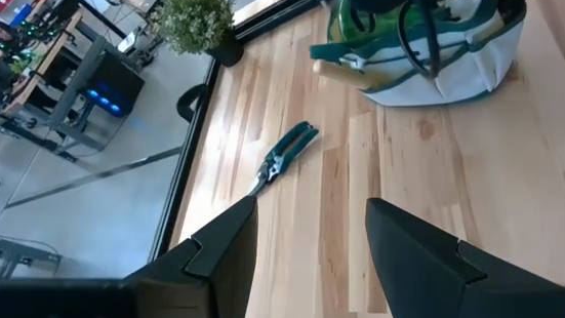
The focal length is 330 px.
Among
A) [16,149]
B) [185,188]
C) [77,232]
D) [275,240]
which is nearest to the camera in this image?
[275,240]

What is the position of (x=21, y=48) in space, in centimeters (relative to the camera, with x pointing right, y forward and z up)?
(-263.1, 326.5, 110.9)

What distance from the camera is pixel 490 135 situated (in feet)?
1.255

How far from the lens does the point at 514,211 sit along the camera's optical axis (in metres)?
0.332

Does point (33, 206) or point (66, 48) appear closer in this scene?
point (66, 48)

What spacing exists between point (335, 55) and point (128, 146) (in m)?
3.105

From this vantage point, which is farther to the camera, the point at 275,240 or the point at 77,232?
the point at 77,232

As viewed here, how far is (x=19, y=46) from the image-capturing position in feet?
10.716

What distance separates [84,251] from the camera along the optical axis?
2610mm

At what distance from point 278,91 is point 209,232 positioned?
0.607 metres

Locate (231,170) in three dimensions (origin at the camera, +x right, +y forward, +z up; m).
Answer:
(-0.096, 0.624, -0.022)

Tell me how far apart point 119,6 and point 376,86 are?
4.779 m

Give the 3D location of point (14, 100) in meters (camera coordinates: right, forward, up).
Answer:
(-2.351, 2.854, 0.518)

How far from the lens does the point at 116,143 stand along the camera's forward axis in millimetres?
3313

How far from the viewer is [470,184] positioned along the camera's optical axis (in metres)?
0.370

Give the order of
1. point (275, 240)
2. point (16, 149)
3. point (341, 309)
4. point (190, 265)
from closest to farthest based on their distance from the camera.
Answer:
1. point (190, 265)
2. point (341, 309)
3. point (275, 240)
4. point (16, 149)

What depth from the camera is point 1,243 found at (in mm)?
2551

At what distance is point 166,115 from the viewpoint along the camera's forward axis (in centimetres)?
296.9

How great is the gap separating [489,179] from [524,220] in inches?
2.12

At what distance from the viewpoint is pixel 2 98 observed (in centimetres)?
300.2

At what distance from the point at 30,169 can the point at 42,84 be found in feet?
6.329

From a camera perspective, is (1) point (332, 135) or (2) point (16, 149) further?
(2) point (16, 149)

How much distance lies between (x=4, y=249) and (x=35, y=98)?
53.70 inches
